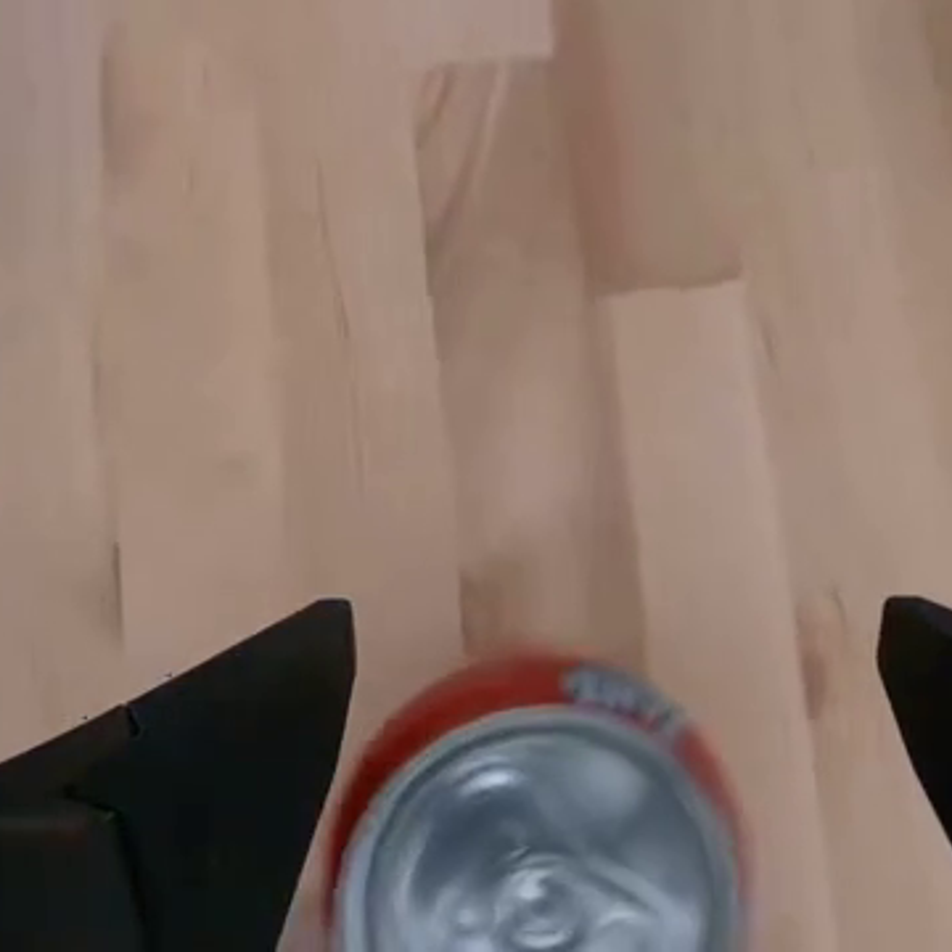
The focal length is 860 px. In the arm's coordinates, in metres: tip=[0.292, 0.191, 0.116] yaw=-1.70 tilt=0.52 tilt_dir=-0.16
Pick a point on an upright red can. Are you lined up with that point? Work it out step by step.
Upright red can: at (532, 826)
Going straight down, the gripper lands at: (575, 625)
Gap right in the image ≈ -0.012 m
Gap up in the image ≈ -0.026 m
Image right, in the arm's axes = (cos(yaw), sin(yaw)) = (cos(-1.70), sin(-1.70)) = (-0.129, -0.992)
Image up, in the arm's axes = (-sin(yaw), cos(yaw)) = (0.992, -0.129)
Move = gap right × image right + gap up × image up = -0.012 × (-0.129, -0.992) + (-0.026) × (0.992, -0.129) = (-0.024, 0.015) m
Goal = tip + move = (0.292, 0.191) + (-0.024, 0.015) = (0.268, 0.206) m
Length of the move = √((-0.024)² + 0.015²) = 0.028 m
Lined up (within 0.02 m)? 0.028 ≥ 0.02, so no
